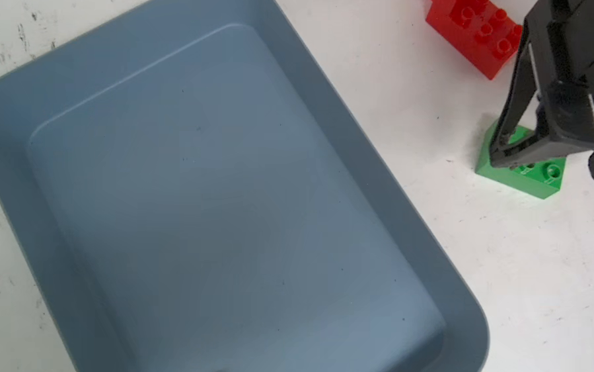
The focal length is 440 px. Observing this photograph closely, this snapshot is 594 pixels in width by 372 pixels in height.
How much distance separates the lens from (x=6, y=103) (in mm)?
268

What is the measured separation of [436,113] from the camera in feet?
0.996

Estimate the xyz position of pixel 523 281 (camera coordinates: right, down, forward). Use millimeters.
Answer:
(142, 56, 269)

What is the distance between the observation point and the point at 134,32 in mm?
286

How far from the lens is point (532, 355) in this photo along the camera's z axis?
256 millimetres

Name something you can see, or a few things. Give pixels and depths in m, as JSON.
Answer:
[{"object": "tray", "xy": [2, 138], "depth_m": 0.273}]

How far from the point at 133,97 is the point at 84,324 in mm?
138

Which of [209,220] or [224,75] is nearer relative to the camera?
[209,220]

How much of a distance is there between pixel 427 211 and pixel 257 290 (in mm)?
117

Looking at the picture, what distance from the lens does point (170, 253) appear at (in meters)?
0.274

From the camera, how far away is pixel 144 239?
0.909 feet

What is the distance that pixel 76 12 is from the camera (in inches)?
12.90

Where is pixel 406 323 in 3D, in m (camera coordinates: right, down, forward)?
(0.066, 0.077, 0.261)

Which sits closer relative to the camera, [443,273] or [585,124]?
[585,124]

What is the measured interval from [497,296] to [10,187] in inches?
11.41

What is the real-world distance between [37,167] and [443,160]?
261mm

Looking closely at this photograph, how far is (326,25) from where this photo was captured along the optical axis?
0.324 m

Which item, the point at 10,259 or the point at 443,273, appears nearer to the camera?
the point at 443,273
